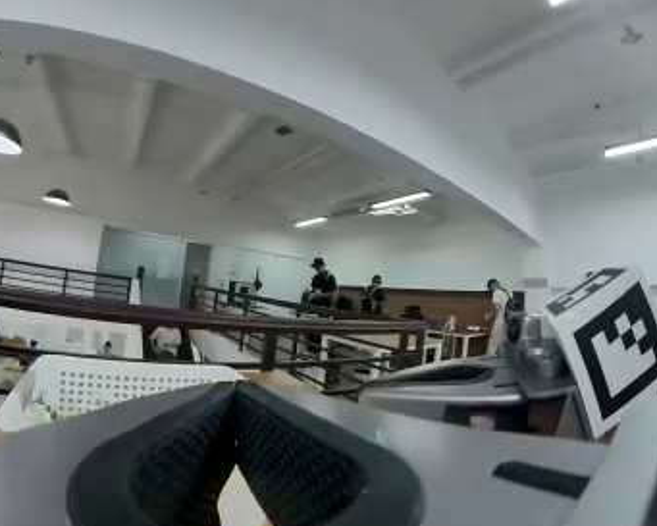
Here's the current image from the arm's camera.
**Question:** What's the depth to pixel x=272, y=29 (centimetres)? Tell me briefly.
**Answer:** Measured from the camera, pixel x=272, y=29 is 146.4 cm away.

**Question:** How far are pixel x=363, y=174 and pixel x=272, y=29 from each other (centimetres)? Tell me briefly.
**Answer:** Pixel x=363, y=174 and pixel x=272, y=29 are 418.7 cm apart.

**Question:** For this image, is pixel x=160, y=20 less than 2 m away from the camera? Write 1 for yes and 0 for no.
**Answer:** 1

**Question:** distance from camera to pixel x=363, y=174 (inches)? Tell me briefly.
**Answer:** In camera coordinates, pixel x=363, y=174 has a depth of 217.9 in.

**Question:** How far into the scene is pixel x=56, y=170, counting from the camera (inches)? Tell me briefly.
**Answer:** The camera is separated from pixel x=56, y=170 by 166.0 in.

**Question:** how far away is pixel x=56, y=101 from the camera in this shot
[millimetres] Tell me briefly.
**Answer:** Pixel x=56, y=101 lies at roughly 2757 mm from the camera.

